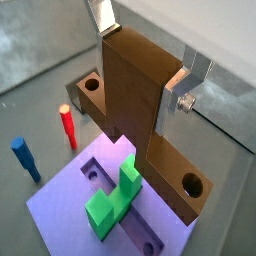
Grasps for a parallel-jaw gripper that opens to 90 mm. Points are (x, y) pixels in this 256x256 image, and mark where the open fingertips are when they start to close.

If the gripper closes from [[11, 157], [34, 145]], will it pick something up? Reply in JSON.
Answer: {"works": true}

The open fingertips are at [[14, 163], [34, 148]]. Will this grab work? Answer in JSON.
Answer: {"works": true}

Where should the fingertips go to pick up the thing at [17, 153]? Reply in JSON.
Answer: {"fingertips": [[12, 164], [35, 146]]}

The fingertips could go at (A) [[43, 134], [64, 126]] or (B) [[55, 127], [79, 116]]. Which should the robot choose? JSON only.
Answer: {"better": "B", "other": "finger_hits_object"}

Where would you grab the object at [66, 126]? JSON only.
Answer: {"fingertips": [[58, 126], [77, 119]]}

